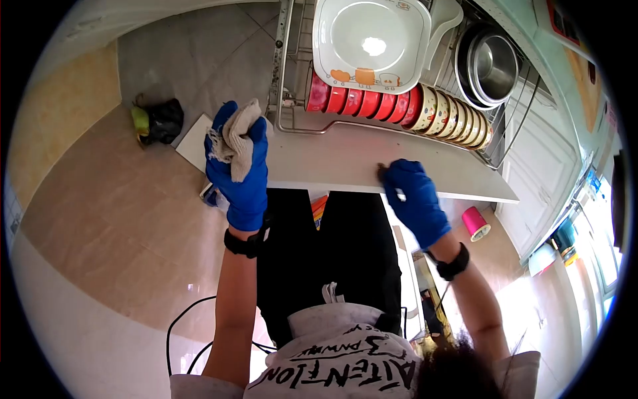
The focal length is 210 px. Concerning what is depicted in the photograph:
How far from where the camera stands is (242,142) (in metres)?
0.176

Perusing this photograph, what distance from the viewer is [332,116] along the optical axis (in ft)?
1.366

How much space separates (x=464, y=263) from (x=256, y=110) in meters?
0.317

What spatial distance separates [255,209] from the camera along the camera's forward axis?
256 mm

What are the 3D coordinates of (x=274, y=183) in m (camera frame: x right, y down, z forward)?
(-0.064, -0.028, 0.312)

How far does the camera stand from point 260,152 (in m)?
0.213

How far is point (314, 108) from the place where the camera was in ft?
1.184

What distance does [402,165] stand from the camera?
0.911 ft

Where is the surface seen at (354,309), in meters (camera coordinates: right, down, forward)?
(0.065, 0.183, 0.310)

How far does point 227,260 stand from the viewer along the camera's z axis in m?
0.275

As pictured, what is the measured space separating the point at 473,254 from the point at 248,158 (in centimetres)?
226.7

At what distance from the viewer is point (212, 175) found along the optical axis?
205 millimetres

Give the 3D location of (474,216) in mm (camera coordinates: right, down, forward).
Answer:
(1587, 150, 1585)

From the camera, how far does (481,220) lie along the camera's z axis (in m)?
1.554
